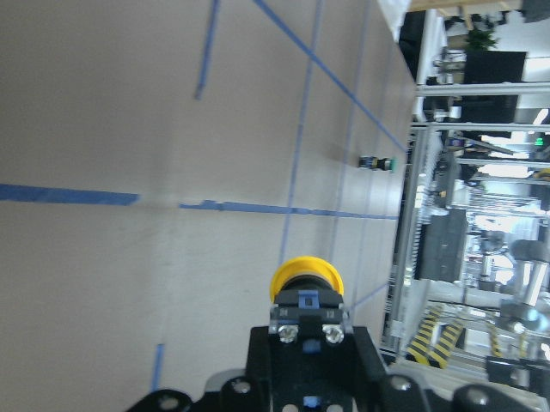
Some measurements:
Checking: how far is the point at <382, 115> from my camera right now? Answer in cm. 109.0 cm
What's the camera's distance to the point at <436, 93>? Answer in cm. 143.2 cm
From the point at <369, 285>, how far is the point at <174, 370>? Answer in cm. 87.4 cm
In three-dimensional space, how far apart are the point at <436, 93> and the point at <382, 115>? Answer in cm. 47.3 cm
